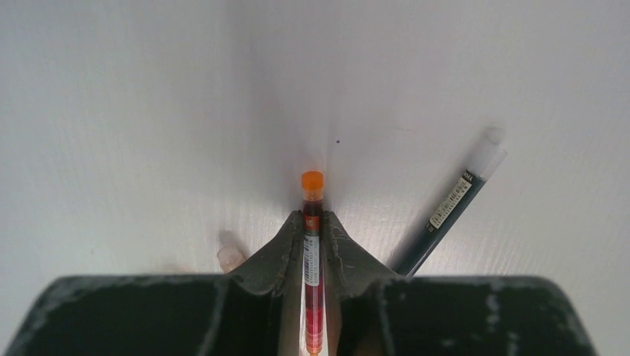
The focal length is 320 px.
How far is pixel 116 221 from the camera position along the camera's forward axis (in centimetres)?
14.9

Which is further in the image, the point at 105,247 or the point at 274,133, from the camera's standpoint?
the point at 105,247

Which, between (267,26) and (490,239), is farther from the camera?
(490,239)

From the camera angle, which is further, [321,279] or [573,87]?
[321,279]

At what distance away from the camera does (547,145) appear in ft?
0.446

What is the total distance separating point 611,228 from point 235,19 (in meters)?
0.196

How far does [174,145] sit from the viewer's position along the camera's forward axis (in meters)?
0.134

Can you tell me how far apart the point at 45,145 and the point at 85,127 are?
21mm

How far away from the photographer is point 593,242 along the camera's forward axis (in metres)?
0.158

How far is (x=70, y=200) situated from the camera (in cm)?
14.4

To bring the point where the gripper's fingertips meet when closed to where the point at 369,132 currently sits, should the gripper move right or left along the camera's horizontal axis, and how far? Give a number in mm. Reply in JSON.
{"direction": "right", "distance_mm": 24}

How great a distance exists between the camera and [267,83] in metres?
0.124

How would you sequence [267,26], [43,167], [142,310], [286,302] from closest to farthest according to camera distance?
[142,310], [286,302], [267,26], [43,167]

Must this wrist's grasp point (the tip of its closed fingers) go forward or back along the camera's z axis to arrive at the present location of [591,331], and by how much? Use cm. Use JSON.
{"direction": "forward", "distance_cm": 3.5}

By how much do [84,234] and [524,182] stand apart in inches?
8.17

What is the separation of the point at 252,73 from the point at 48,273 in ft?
0.488

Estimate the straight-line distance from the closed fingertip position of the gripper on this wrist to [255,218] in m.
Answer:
0.027

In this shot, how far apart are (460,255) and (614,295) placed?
0.095 m

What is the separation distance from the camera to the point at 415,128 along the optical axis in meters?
0.132

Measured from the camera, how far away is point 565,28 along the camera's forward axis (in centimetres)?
11.7

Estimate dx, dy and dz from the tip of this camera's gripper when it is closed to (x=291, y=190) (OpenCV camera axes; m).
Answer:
(-0.010, -0.012, -0.006)

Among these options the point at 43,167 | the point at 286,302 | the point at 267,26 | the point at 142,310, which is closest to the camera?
the point at 142,310

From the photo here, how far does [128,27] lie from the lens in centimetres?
11.5

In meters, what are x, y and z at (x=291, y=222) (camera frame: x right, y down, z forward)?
(-0.010, 0.017, 0.125)

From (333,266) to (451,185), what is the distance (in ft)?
0.275

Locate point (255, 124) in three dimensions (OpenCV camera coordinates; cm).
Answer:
(-2.5, -2.2, 13.1)

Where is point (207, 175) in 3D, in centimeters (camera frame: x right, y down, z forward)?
(-4.8, -0.2, 14.0)
